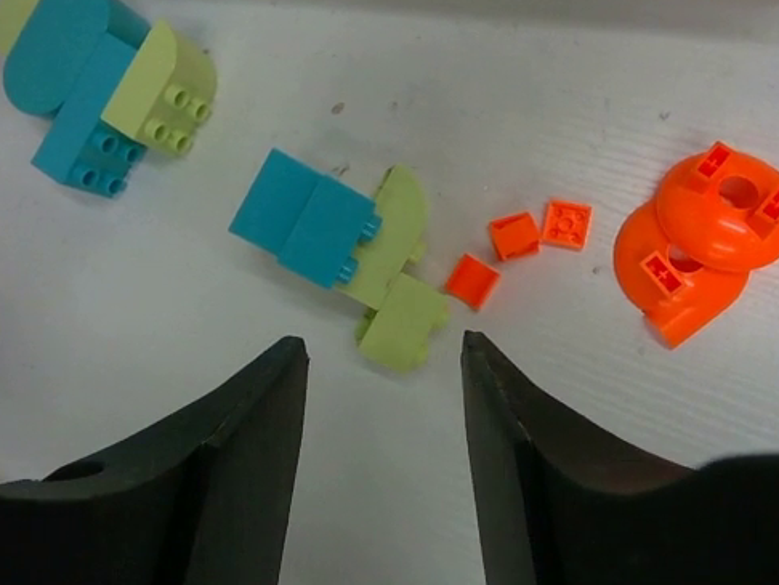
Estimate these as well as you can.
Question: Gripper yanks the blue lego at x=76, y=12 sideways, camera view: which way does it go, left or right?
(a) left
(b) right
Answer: b

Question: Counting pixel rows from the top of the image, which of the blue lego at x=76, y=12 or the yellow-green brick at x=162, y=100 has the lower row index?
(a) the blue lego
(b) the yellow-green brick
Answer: a

